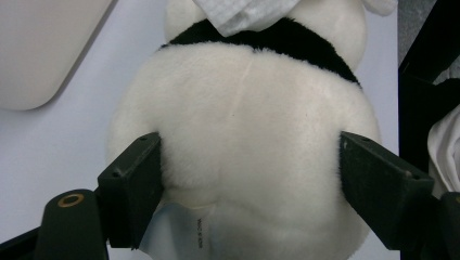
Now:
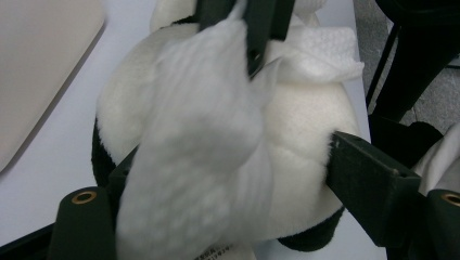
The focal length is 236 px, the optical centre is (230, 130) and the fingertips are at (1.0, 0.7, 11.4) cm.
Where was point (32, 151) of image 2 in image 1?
[74, 85]
